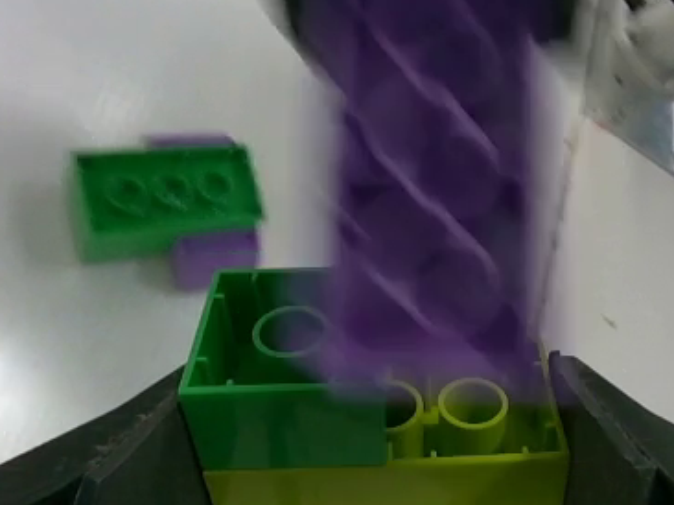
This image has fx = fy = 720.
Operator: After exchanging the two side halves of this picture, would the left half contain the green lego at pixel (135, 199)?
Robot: No.
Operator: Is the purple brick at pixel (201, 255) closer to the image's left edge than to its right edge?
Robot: Yes.
